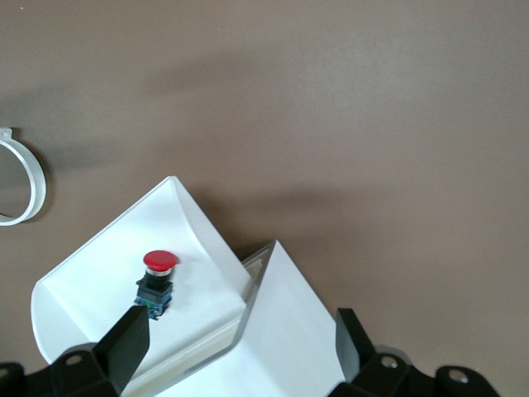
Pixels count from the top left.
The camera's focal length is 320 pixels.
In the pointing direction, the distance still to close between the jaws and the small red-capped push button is 216 mm.
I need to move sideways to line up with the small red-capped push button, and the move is 114 mm left.
